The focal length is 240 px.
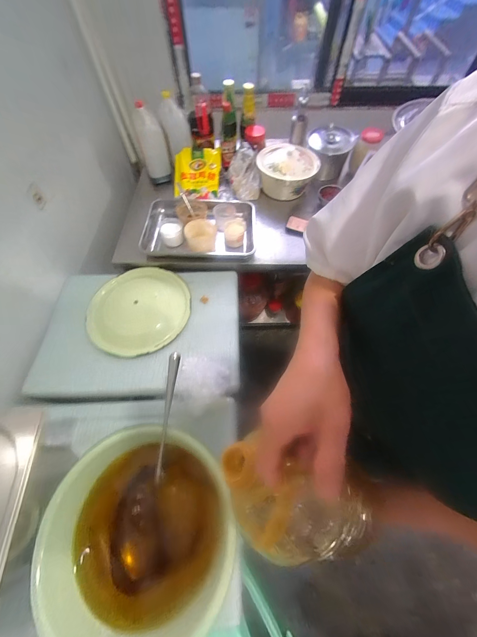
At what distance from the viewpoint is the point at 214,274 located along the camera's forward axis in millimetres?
812

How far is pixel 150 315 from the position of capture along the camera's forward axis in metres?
0.718

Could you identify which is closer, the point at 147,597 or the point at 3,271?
the point at 147,597

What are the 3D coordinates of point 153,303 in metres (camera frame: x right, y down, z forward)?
(-0.255, -0.046, 0.731)

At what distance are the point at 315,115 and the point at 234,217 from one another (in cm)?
65.2

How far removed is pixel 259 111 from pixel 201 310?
961 millimetres

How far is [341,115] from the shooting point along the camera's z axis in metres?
1.088

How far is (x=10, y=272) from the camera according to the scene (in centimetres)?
73.3

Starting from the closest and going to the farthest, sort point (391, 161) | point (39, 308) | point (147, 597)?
point (391, 161)
point (147, 597)
point (39, 308)

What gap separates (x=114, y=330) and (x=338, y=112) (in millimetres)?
1312

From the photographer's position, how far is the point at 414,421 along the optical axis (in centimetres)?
23.5

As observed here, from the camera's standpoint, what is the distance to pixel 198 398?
23.29 inches

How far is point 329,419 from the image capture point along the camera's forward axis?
19.8 cm

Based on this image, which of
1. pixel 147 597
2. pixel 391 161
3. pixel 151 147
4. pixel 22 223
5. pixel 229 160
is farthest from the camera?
pixel 229 160

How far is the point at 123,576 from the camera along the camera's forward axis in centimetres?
42.8

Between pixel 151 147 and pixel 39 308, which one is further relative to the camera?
pixel 151 147

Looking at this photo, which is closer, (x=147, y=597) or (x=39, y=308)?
(x=147, y=597)

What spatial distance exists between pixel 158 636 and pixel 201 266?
2.587 ft

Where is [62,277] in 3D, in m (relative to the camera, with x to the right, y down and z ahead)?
(-0.630, -0.147, 0.867)

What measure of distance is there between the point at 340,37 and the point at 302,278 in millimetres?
1027

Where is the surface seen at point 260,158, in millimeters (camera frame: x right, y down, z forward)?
(83, -589, 898)

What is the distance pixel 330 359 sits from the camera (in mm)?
229

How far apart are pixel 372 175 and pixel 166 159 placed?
3.033 feet
